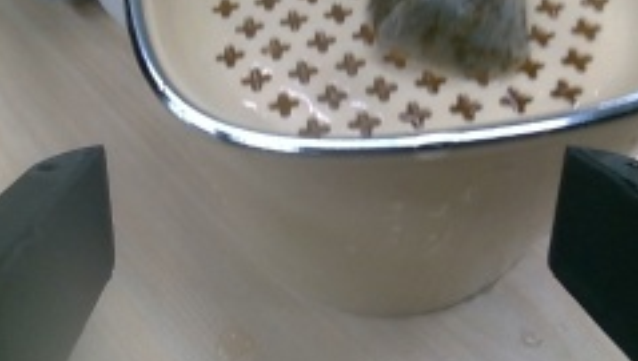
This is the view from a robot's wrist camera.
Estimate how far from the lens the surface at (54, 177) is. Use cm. 8.3
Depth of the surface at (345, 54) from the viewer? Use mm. 155
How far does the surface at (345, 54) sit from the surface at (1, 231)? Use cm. 10.5
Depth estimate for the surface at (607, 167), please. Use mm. 90
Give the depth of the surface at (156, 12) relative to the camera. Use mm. 139
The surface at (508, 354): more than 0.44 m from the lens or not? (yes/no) no
